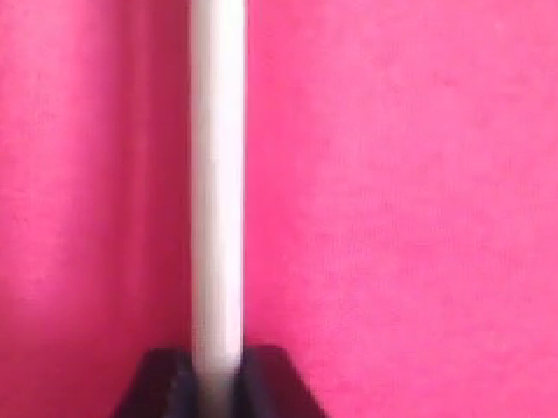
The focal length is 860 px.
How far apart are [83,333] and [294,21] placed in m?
0.053

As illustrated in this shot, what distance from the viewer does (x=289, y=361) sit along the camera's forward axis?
0.371ft

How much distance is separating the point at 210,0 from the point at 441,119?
0.035 metres

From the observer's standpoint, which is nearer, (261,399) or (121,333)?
(261,399)

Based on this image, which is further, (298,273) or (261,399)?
(298,273)

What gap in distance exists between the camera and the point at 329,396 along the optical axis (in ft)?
0.412

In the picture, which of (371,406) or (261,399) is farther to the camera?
(371,406)

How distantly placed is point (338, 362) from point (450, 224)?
2.5 cm

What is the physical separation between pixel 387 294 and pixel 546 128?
0.101 feet

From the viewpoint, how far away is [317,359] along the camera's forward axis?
0.408 feet

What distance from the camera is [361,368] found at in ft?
0.410

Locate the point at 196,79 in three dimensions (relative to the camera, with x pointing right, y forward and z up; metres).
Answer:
(-0.011, 0.109, 0.017)

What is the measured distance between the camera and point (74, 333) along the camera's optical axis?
0.122m

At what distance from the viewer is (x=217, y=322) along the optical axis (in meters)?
0.113

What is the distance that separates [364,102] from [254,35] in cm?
1.7

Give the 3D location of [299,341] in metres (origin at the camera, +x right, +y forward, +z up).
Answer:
(0.003, 0.123, -0.019)

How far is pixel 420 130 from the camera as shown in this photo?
0.118 m

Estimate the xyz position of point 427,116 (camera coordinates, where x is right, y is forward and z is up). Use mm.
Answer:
(20, 117, 12)

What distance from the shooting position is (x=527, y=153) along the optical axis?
11.9cm

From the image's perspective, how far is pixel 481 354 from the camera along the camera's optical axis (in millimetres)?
125
